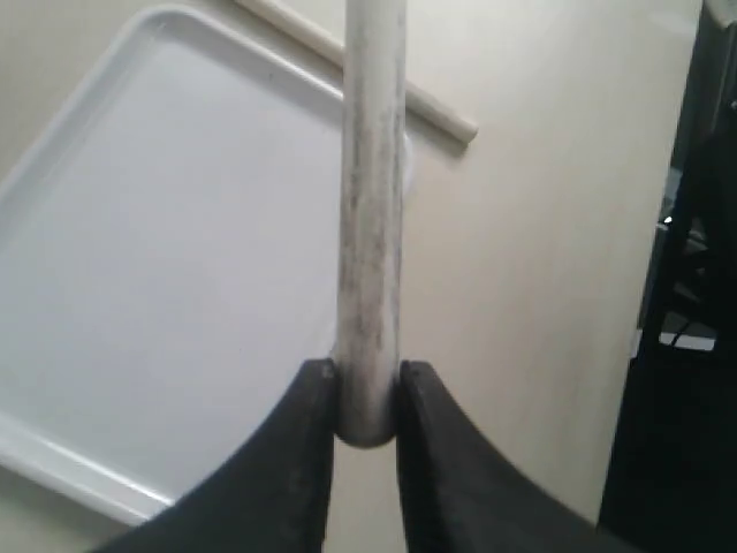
Q1. Is the surface at 303,346 more than 600 mm from where the picture was taken? Reply YES or NO.
A1. NO

Q2. The surface at 86,209 or the surface at 562,164: which one is nearer the camera?
A2. That's the surface at 86,209.

Q3. Work out how far the surface at 75,507 is from the camera's viewpoint. (Unit: millimetres)
A3. It's about 274 mm away.

